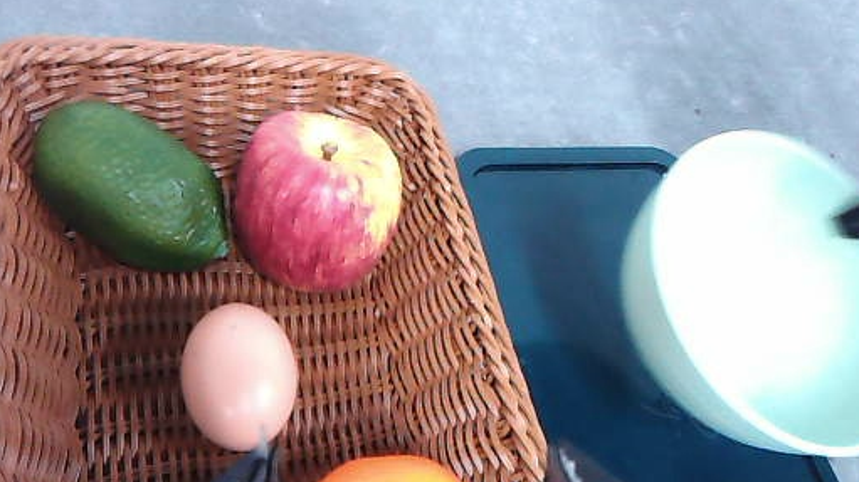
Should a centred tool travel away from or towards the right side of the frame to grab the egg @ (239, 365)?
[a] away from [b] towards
[a] away from
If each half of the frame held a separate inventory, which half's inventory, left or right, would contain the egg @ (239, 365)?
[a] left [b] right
[a] left
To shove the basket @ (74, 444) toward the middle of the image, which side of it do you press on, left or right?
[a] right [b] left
[b] left
